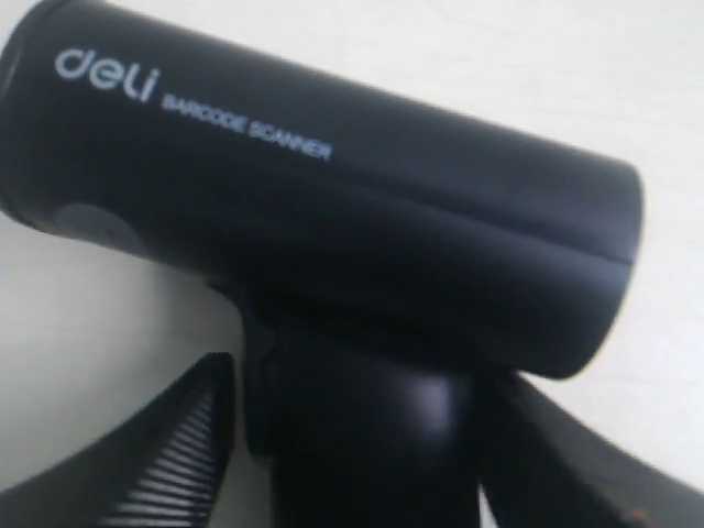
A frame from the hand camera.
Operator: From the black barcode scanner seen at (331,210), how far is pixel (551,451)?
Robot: 4.8 cm
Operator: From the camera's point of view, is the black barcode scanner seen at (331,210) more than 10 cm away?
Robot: No
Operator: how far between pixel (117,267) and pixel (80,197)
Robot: 4.8 cm
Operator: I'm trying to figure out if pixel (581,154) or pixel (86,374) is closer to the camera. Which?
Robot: Pixel (581,154)
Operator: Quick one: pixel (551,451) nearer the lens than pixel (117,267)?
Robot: Yes
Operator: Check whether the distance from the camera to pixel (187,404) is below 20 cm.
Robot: Yes
